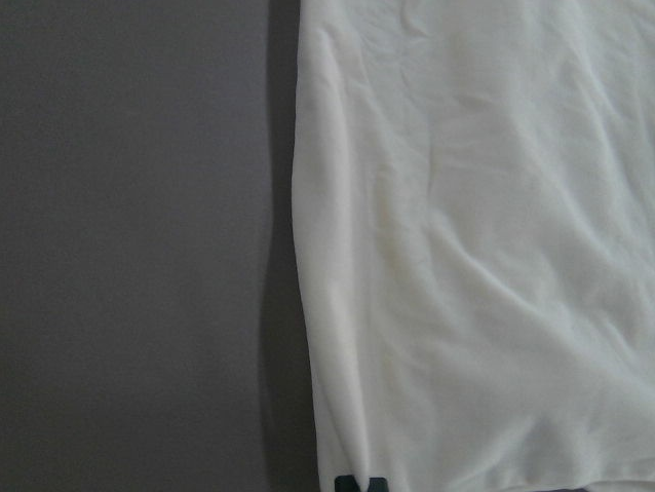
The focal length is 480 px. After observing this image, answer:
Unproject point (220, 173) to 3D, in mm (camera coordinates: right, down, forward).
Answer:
(-40, -27, 180)

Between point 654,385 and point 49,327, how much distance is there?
9.62 inches

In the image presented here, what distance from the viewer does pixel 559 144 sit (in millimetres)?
218

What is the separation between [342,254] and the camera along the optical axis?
17.9 cm

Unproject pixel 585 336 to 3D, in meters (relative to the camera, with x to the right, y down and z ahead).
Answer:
(0.110, 0.039, 0.203)

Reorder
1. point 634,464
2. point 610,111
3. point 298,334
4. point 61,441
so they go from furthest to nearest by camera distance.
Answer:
1. point 610,111
2. point 634,464
3. point 298,334
4. point 61,441

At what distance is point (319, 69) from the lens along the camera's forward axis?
19.5cm

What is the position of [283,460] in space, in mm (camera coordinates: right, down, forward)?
(-15, 75, 166)

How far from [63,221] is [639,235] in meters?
0.251

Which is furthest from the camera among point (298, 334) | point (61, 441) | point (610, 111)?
point (610, 111)

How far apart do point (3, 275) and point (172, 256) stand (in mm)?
51

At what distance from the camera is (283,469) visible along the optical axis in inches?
6.52

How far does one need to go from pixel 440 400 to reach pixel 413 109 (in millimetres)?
119

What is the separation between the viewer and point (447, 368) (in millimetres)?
181

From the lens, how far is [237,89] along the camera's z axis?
18.9cm

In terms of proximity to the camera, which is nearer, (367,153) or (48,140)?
(48,140)

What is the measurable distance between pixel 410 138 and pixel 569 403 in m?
0.125

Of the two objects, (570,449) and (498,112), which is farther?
(498,112)

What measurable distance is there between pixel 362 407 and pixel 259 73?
0.137 meters

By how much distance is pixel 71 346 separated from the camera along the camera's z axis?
0.497ft

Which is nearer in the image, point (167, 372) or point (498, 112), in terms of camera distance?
point (167, 372)

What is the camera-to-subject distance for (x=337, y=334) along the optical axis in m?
0.165

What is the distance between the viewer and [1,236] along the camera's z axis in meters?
0.151
